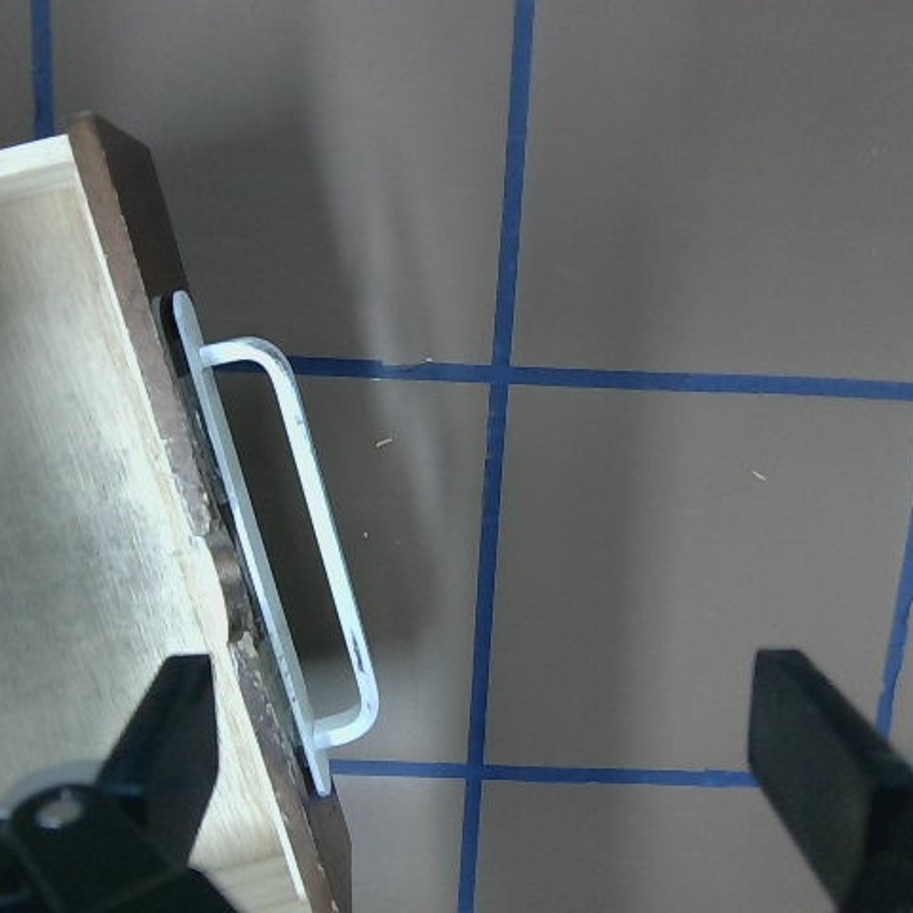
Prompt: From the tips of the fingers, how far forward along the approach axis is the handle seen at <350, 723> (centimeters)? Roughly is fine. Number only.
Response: 18

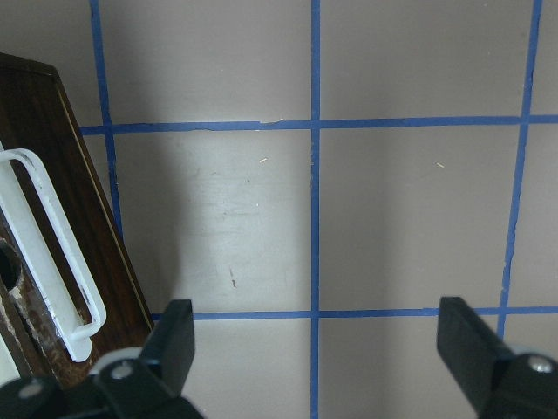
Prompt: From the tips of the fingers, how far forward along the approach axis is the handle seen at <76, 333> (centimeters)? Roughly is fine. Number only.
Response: 16

